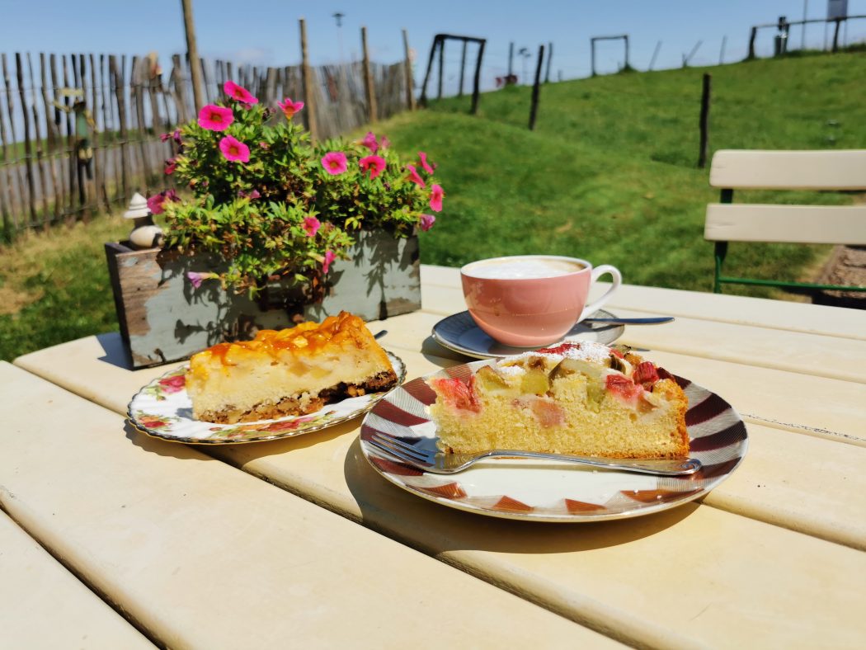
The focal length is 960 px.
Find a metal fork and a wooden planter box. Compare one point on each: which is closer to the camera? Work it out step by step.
Metal fork: pixel (472, 459), depth ~ 47.9 cm
Wooden planter box: pixel (237, 317), depth ~ 72.0 cm
Compare the depths: 47.9 < 72.0
Closer to the camera: metal fork
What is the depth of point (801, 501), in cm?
45.9
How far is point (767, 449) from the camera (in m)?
0.510
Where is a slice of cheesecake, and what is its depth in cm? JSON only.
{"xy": [287, 371], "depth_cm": 56.0}
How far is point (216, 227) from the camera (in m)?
0.684
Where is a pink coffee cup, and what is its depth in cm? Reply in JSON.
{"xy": [533, 296], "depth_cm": 63.7}
